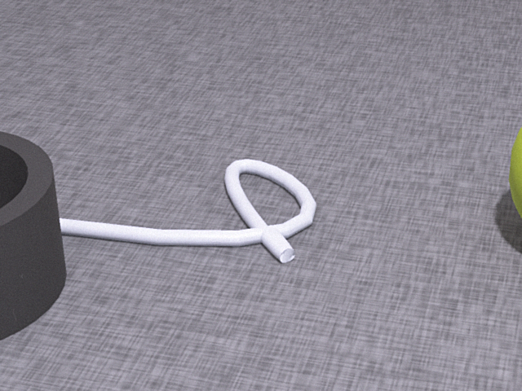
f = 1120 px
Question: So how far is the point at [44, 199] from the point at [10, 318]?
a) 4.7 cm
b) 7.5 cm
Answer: a

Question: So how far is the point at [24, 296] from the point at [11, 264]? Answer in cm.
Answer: 1.8 cm

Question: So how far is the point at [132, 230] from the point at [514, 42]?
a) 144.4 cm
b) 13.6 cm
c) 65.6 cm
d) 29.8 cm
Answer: d

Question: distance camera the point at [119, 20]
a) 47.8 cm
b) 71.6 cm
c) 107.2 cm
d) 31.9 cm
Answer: b

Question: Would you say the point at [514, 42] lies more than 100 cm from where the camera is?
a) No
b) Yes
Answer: a

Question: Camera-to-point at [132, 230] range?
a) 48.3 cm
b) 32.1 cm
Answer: a

